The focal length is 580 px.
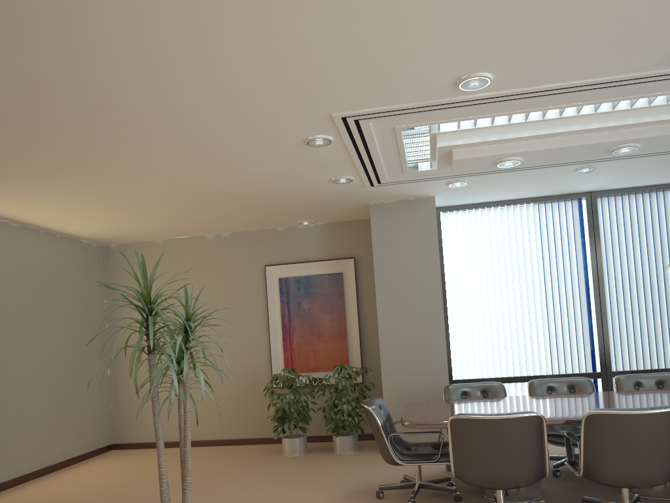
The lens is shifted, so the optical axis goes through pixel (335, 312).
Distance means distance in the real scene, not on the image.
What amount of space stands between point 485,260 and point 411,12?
16.3ft

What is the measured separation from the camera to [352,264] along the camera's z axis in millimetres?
7957

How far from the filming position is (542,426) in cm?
389

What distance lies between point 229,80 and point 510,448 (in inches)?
117

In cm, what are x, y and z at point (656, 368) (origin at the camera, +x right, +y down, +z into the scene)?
(399, 69, 717)

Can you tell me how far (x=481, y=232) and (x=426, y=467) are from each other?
3.25 m

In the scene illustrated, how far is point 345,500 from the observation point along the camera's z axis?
5081mm

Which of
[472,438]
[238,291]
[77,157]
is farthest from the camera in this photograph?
[238,291]

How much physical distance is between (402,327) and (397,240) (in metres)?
1.05

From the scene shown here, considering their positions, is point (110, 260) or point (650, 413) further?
point (110, 260)

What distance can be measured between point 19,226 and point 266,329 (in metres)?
3.35

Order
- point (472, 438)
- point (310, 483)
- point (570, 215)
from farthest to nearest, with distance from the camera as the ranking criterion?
point (570, 215) > point (310, 483) > point (472, 438)

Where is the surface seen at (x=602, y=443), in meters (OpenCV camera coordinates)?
(1.76, 0.86, 3.78)

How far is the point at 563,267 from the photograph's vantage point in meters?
7.42

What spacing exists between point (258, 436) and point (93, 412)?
7.70 feet

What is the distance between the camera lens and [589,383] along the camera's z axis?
5.87 meters

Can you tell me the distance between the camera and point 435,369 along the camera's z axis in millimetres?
6865

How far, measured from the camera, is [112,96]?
11.9 feet

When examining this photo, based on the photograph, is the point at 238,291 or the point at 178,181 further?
the point at 238,291

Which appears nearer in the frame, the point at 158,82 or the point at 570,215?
the point at 158,82

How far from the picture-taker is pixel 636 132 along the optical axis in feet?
15.1

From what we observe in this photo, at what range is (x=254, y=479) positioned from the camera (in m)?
6.08

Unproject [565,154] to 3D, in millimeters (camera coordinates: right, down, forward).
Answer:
(1970, -1349, 4929)
